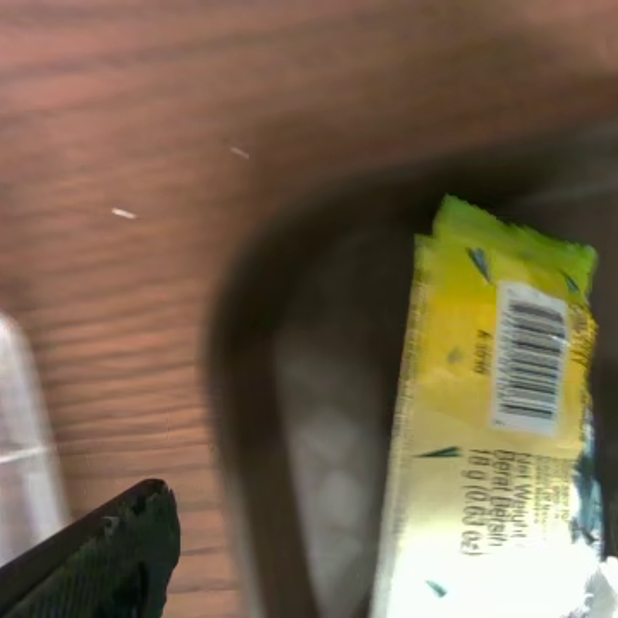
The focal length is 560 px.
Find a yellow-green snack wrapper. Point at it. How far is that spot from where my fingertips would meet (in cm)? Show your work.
Where the fingertips would meet: at (384, 507), depth ≈ 9.5 cm
Yellow-green snack wrapper: at (491, 514), depth ≈ 11.6 cm
Forward = object depth - fingertip depth = 11.6 - 9.5 = 2.1 cm
Right of the fingertips ≈ 2.2 cm
Down from the fingertips ≈ 0.9 cm
Straight-line distance = √(forward² + right² + down²) = √(2.1² + 2.2² + 0.9²) = 3.2 cm
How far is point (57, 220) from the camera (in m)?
0.165
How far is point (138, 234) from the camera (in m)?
0.162
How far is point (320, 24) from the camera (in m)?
0.158
